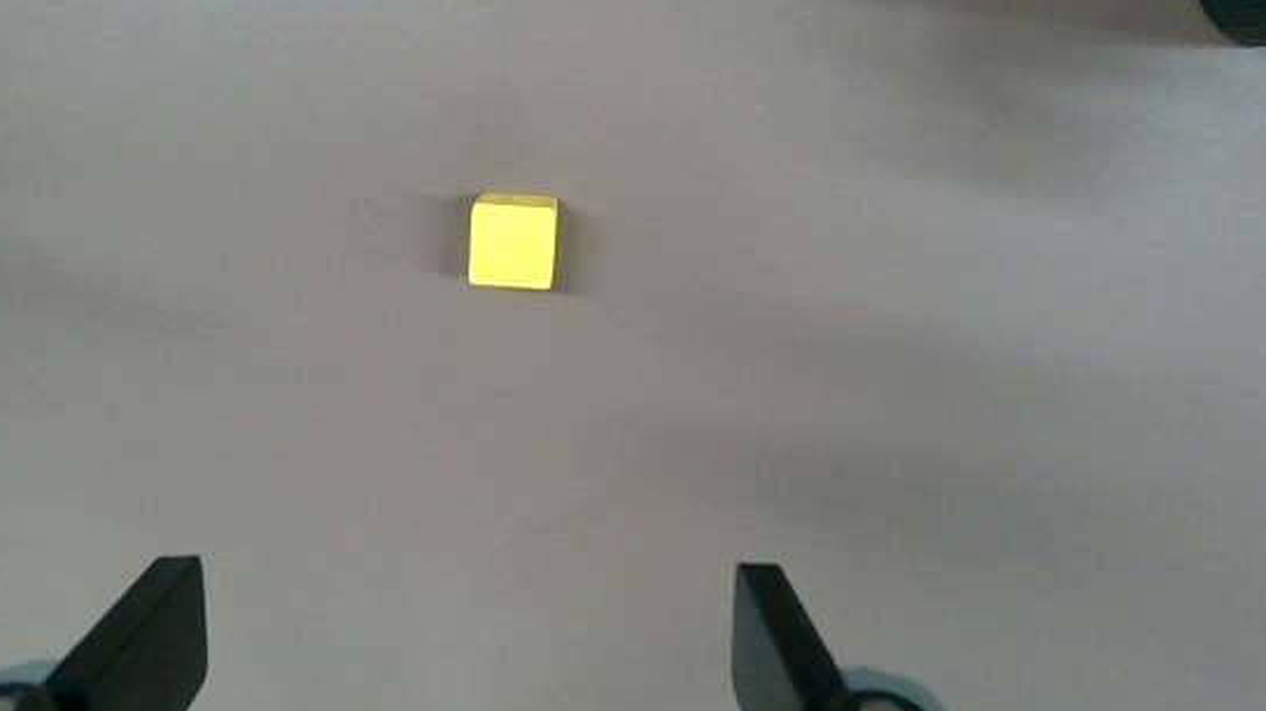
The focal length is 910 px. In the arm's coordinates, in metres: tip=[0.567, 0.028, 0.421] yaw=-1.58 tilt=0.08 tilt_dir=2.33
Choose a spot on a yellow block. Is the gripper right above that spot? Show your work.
Yellow block: pixel (514, 229)
Where the gripper would land: (551, 248)
Offset right in the picture ~ -0.022 m
Offset up in the picture ~ 0.011 m
Picture right, in the arm's axes = (cos(yaw), sin(yaw)) = (cos(-1.58), sin(-1.58)) = (-0.009, -1.000)
Picture up, in the arm's axes = (-sin(yaw), cos(yaw)) = (1.000, -0.009)
Move = offset right * picture right + offset up * picture up = -0.022 * (-0.009, -1.000) + 0.011 * (1.000, -0.009) = (0.011, 0.022) m
New position = tip + move = (0.567, 0.028) + (0.011, 0.022) = (0.578, 0.050) m
Length of the move = sqrt(0.011**2 + 0.022**2) = 0.025 m
Lined up (within 0.02 m)? 0.025 >= 0.02, so no
